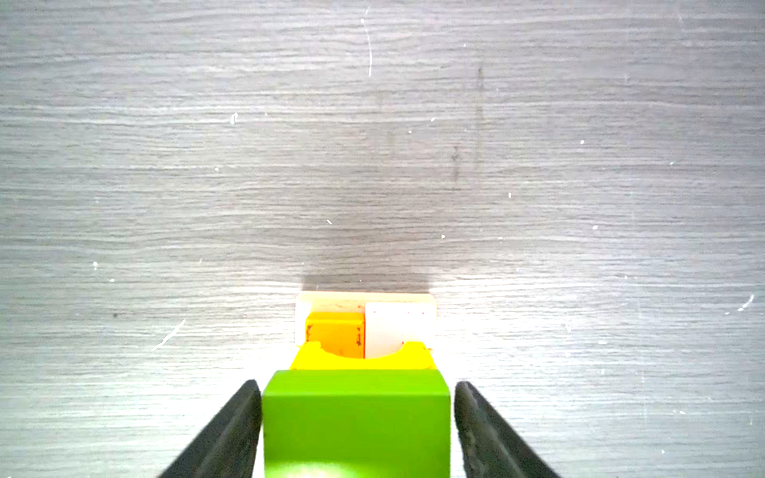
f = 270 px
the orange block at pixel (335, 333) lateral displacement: left 1.3 cm
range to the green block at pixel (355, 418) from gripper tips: 1.1 cm
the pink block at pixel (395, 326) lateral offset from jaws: right 1.5 cm
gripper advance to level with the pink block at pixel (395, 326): 3.5 cm
